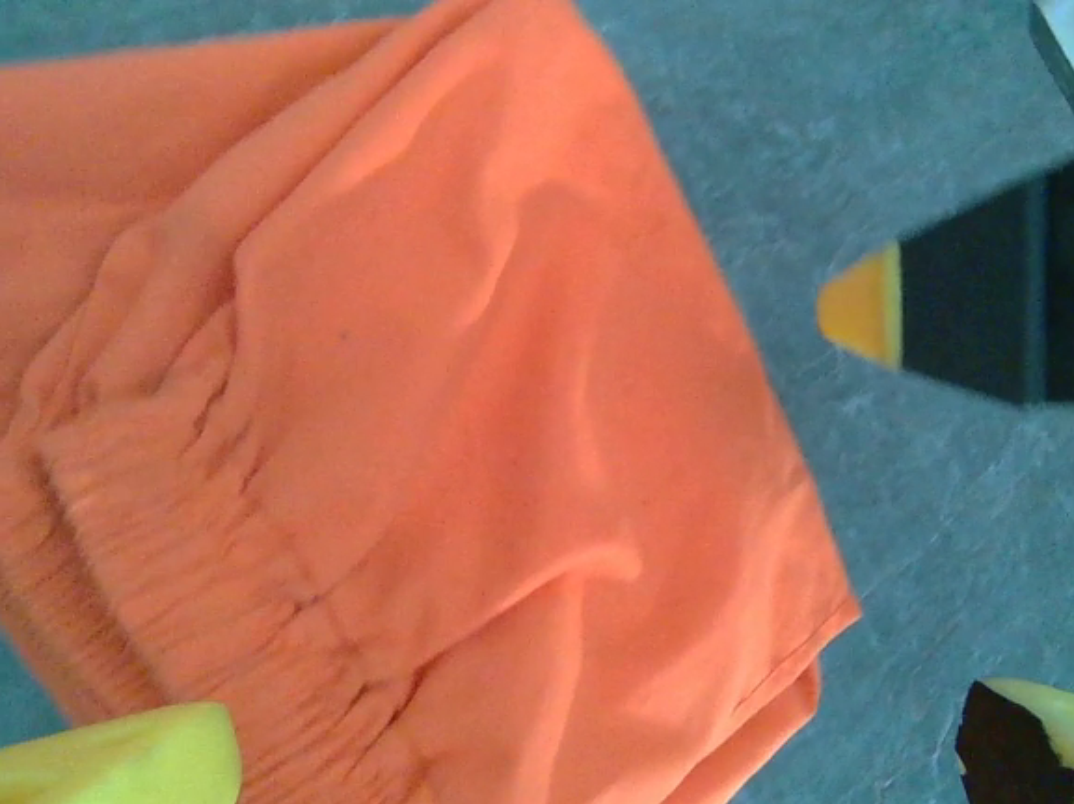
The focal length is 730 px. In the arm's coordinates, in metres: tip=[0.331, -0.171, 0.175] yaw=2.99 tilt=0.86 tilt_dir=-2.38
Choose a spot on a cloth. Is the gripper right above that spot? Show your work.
Cloth: at (401, 460)
Going straight down, the gripper lands at: (334, 656)
Offset right in the picture ≈ 0.016 m
Offset up in the picture ≈ 0.053 m
Picture right, in the arm's axes = (cos(yaw), sin(yaw)) = (cos(2.99), sin(2.99)) = (-0.989, 0.151)
Picture up, in the arm's axes = (-sin(yaw), cos(yaw)) = (-0.151, -0.989)
Move = offset right × picture right + offset up × picture up = 0.016 × (-0.989, 0.151) + 0.053 × (-0.151, -0.989) = (-0.024, -0.050) m
Goal = tip + move = (0.331, -0.171) + (-0.024, -0.050) = (0.307, -0.221) m
Distance to move = √((-0.024)² + (-0.050)²) = 0.055 m
Lined up (within 0.02 m)? 0.055 ≥ 0.02, so no
